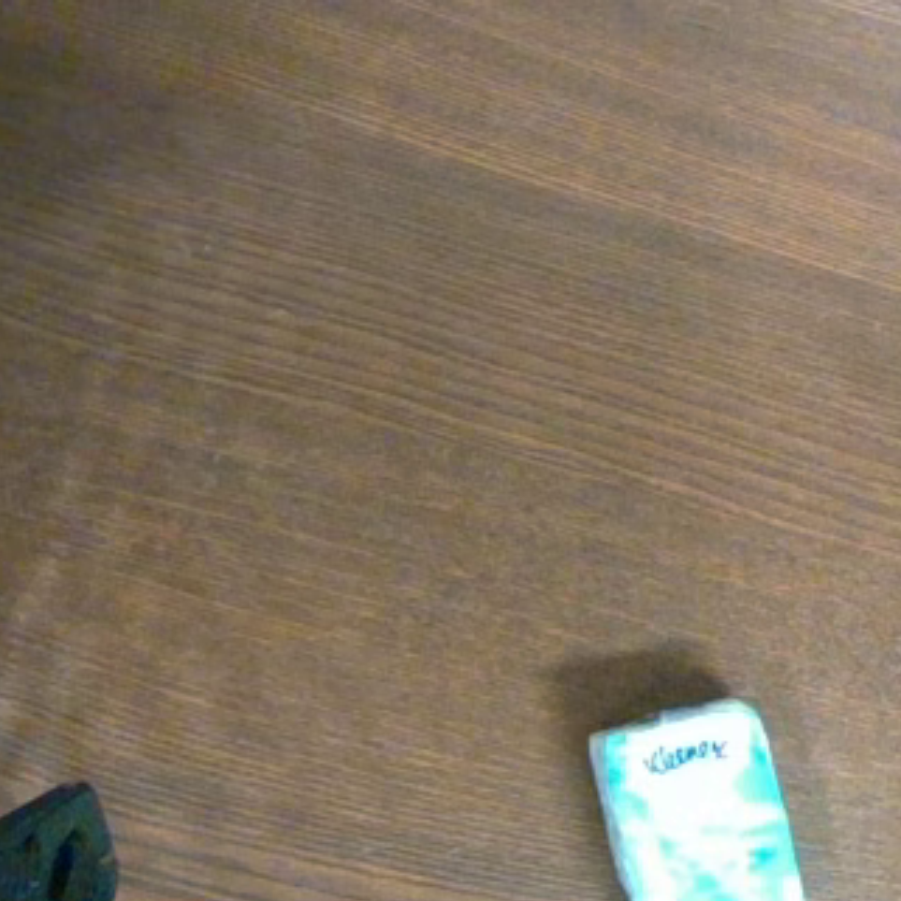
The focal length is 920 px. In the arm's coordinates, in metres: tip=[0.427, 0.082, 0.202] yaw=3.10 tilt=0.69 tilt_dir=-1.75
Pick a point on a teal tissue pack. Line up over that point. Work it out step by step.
Teal tissue pack: at (686, 770)
Going straight down, the gripper lands at: (489, 752)
Offset right in the picture ≈ 0.060 m
Offset up in the picture ≈ -0.003 m
Picture right, in the arm's axes = (cos(yaw), sin(yaw)) = (cos(3.10), sin(3.10)) = (-0.999, 0.042)
Picture up, in the arm's axes = (-sin(yaw), cos(yaw)) = (-0.042, -0.999)
Move = offset right × picture right + offset up × picture up = 0.060 × (-0.999, 0.042) + (-0.003) × (-0.042, -0.999) = (-0.060, 0.006) m
Goal = tip + move = (0.427, 0.082) + (-0.060, 0.006) = (0.367, 0.088) m
Length of the move = √((-0.060)² + 0.006²) = 0.060 m
Already lined up (within 0.02 m)? 0.060 ≥ 0.02, so no
